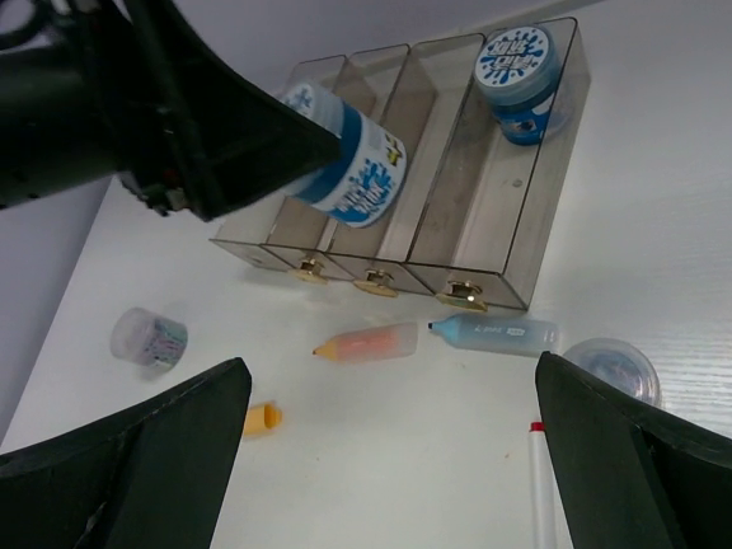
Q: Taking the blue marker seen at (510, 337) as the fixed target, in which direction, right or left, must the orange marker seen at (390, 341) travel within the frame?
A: right
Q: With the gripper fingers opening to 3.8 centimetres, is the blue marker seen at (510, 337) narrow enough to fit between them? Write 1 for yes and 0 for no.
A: 1
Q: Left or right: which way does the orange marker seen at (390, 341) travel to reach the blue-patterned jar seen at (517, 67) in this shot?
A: right
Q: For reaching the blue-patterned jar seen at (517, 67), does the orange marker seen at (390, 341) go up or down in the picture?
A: up
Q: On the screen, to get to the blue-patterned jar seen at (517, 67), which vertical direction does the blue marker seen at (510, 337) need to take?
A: up
